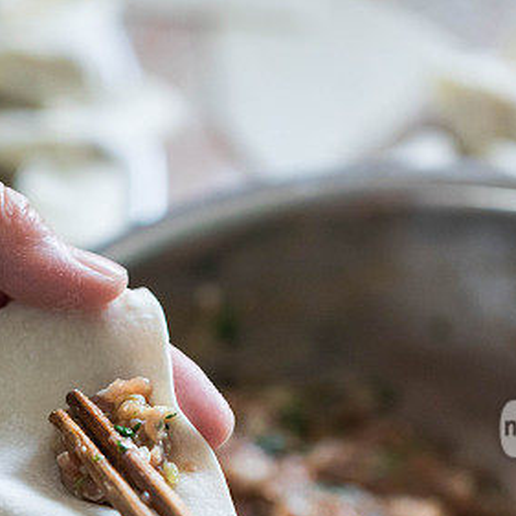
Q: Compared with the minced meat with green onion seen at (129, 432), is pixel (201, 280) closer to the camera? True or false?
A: false
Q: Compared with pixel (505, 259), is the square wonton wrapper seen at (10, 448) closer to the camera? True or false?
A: true
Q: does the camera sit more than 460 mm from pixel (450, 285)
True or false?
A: true
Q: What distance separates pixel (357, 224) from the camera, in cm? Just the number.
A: 70.6
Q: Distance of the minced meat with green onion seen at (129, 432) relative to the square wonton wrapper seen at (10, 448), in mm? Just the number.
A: 37
